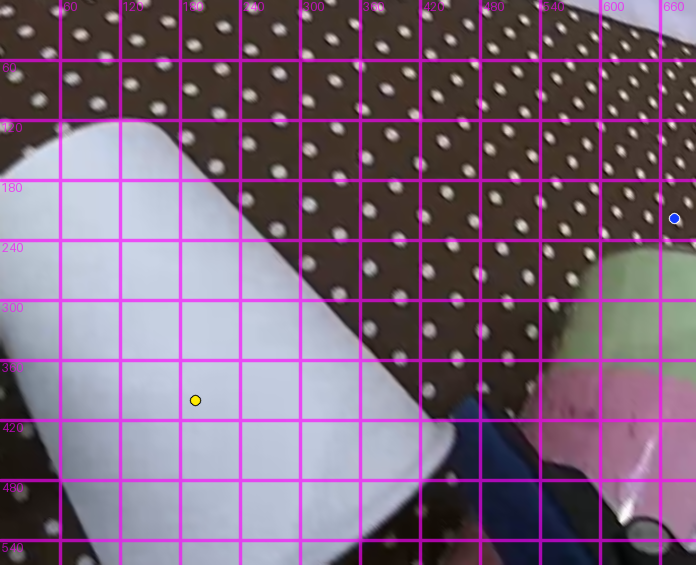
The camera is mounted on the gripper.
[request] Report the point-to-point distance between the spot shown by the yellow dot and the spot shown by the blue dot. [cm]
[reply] Approximately 20.0 centimetres.
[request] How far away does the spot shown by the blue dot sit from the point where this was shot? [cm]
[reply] Approximately 21.8 centimetres.
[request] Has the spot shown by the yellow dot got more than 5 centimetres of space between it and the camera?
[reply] Yes.
